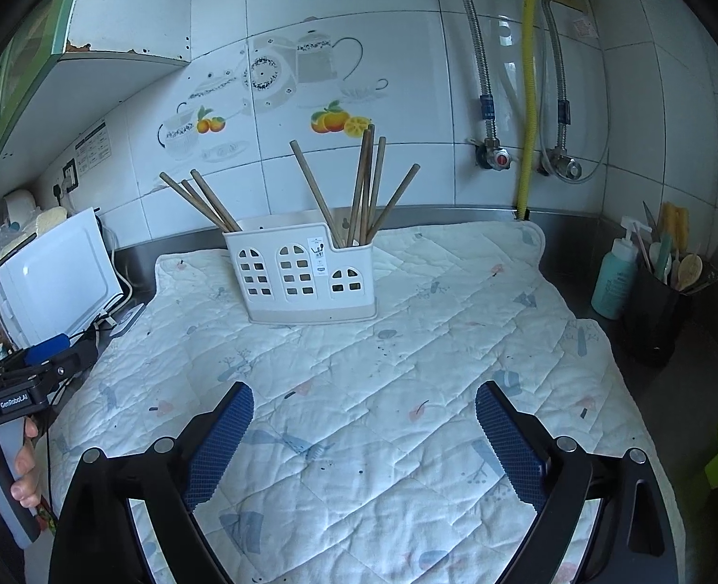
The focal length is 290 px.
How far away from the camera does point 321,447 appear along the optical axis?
234 mm

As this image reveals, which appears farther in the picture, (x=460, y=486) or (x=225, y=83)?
(x=225, y=83)

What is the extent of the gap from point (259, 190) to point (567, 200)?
0.580m

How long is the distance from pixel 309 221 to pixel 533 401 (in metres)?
0.355

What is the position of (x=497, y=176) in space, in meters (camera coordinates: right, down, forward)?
(0.238, -0.202, 0.439)

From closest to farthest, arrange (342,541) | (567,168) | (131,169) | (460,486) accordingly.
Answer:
(342,541) < (460,486) < (567,168) < (131,169)

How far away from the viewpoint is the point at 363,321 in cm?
39.9

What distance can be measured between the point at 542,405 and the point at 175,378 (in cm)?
43.6

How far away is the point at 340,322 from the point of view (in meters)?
0.401

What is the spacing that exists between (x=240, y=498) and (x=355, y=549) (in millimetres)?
107

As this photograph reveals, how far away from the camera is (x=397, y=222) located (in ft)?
1.593

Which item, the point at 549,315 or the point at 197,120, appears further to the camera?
the point at 197,120

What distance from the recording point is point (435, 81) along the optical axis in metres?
0.371

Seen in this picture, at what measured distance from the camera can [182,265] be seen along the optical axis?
0.542 meters

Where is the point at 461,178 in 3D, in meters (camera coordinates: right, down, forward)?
(0.174, -0.194, 0.452)

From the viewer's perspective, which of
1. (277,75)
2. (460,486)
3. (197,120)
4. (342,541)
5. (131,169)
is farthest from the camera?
(131,169)

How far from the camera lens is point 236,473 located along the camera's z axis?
210mm

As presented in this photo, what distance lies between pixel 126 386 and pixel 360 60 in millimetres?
609

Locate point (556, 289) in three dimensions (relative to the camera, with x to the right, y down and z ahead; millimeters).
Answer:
(332, -8, 413)

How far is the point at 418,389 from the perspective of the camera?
28.3 cm

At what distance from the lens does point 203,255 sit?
1.735 feet

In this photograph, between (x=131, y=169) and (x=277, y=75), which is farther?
(x=131, y=169)

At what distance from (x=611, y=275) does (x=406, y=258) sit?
1.143 ft
